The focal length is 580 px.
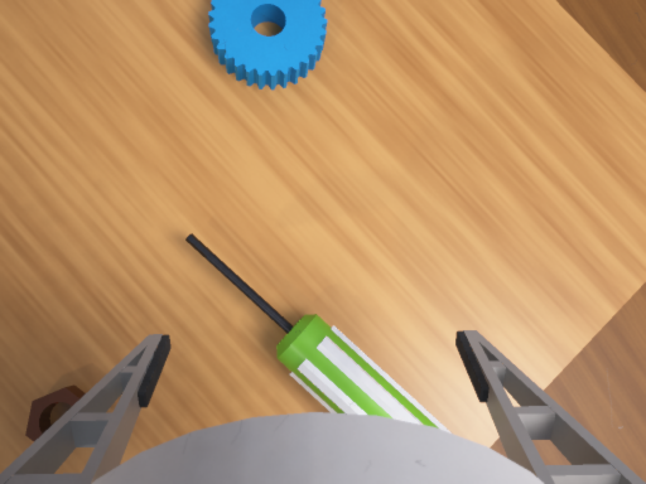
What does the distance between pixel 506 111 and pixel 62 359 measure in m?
0.196

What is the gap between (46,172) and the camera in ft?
0.708

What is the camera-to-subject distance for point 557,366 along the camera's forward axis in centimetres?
22.3

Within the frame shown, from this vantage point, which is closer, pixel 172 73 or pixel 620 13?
pixel 172 73

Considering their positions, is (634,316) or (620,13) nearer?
(634,316)

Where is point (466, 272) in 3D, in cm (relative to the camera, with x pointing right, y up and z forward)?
(5.6, -1.2, 22.6)

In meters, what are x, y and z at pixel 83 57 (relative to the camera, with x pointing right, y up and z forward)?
(-0.092, 0.071, 0.224)

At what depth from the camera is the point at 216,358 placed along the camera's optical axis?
21.1cm

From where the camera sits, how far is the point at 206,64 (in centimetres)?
22.9

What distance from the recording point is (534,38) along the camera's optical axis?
24.5 centimetres

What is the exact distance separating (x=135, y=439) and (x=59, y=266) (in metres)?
0.068

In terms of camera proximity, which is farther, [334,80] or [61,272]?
[334,80]

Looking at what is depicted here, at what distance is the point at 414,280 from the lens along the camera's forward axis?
0.223 m

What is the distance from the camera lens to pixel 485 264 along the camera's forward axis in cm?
22.7

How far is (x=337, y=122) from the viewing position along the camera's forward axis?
23.0 cm

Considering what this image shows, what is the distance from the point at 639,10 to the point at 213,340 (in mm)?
228

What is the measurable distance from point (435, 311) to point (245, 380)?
2.99 inches
